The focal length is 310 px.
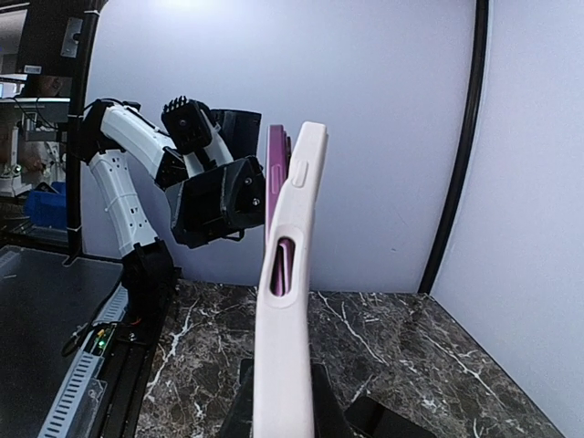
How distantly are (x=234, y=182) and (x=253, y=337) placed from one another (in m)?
0.40

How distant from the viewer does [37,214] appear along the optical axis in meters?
0.77

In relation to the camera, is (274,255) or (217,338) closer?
(274,255)

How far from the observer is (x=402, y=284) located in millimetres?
887

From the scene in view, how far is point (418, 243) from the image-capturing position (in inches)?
33.71

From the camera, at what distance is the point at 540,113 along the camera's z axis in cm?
51.9

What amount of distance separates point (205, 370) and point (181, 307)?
0.19m

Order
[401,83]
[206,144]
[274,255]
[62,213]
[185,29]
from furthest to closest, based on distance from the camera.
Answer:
[62,213]
[401,83]
[185,29]
[206,144]
[274,255]

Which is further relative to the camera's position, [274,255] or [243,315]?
[243,315]

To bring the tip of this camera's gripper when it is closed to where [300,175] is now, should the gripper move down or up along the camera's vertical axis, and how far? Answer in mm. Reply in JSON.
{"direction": "up", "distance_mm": 67}

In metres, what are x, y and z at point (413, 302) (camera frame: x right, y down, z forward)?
(0.357, 0.226, 0.785)

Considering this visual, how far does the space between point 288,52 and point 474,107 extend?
0.54 m

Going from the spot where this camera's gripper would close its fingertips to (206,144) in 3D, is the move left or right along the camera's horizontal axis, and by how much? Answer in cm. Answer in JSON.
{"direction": "left", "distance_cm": 7.4}

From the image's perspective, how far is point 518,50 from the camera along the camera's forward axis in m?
0.56

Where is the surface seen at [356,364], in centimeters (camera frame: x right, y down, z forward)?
(13.5, 26.7, 52.5)

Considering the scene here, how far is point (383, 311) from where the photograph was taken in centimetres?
72.3

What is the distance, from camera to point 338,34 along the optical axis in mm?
652

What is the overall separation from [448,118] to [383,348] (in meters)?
0.63

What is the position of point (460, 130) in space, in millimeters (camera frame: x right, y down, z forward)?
(510, -258, 776)

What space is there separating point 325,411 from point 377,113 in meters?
0.77

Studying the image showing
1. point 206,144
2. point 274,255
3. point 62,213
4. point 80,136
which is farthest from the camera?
point 62,213

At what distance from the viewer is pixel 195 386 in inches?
3.38

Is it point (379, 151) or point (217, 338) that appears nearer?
point (217, 338)

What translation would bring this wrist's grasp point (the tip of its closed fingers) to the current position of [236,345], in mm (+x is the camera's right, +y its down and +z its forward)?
(-84, 175, 438)

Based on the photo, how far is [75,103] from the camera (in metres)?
0.58

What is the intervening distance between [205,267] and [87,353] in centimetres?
39.1

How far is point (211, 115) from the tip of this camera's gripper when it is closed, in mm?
276
